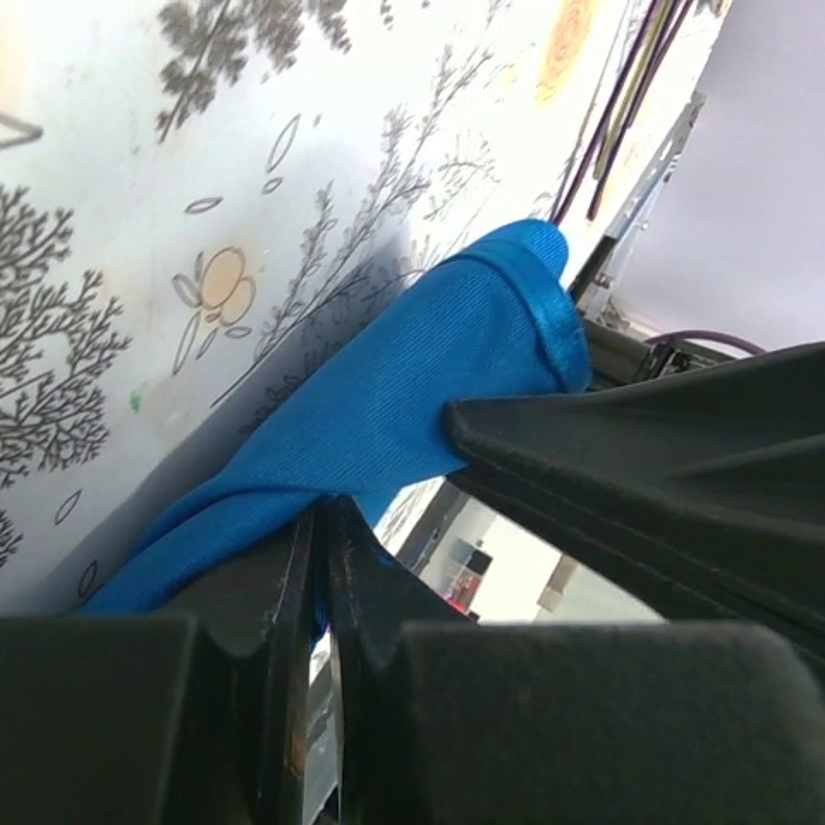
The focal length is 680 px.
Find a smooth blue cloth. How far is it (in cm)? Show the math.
Pixel: (485, 327)
Endpoints: (93, 597), (564, 292)
Apparent span = sqrt((564 - 93)^2 + (597 - 292)^2) = 561 px
True span ≈ 10.0 cm
Depth = focal length * true span / apparent span = 680 * 10.0 / 561 = 12.1 cm
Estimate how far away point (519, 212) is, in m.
0.242
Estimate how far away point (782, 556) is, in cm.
8.9
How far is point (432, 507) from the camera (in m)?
0.388
